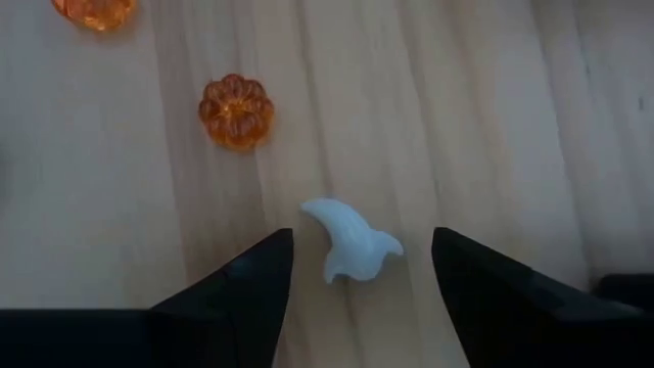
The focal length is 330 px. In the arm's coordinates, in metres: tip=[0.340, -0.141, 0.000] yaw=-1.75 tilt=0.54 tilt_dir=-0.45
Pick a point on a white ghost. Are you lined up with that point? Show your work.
White ghost: pixel (351, 246)
Going straight down, the gripper lands at: (360, 241)
Offset right in the image: about -0.003 m
Offset up in the image: about -0.002 m
Image right, in the arm's axes = (cos(yaw), sin(yaw)) = (cos(-1.75), sin(-1.75)) = (-0.178, -0.984)
Image up, in the arm's axes = (-sin(yaw), cos(yaw)) = (0.984, -0.178)
Move = offset right * image right + offset up * image up = -0.003 * (-0.178, -0.984) + (-0.002) * (0.984, -0.178) = (-0.001, 0.003) m
Target = tip + move = (0.340, -0.141) + (-0.001, 0.003) = (0.339, -0.138) m
Length of the move = sqrt((-0.001)^2 + 0.003^2) = 0.003 m
Lined up (within 0.02 m)? 0.003 < 0.02, so yes
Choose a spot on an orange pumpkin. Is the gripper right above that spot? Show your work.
Orange pumpkin: pixel (235, 108)
Going straight down, the gripper lands at: (360, 241)
Offset right in the image: about -0.041 m
Offset up in the image: about 0.041 m
Image right, in the arm's axes = (cos(yaw), sin(yaw)) = (cos(-1.75), sin(-1.75)) = (-0.178, -0.984)
Image up, in the arm's axes = (-sin(yaw), cos(yaw)) = (0.984, -0.178)
Move = offset right * image right + offset up * image up = -0.041 * (-0.178, -0.984) + 0.041 * (0.984, -0.178) = (0.048, 0.033) m
Target = tip + move = (0.340, -0.141) + (0.048, 0.033) = (0.388, -0.108) m
Length of the move = sqrt(0.048^2 + 0.033^2) = 0.058 m
Lined up (within 0.02 m)? 0.058 >= 0.02, so no
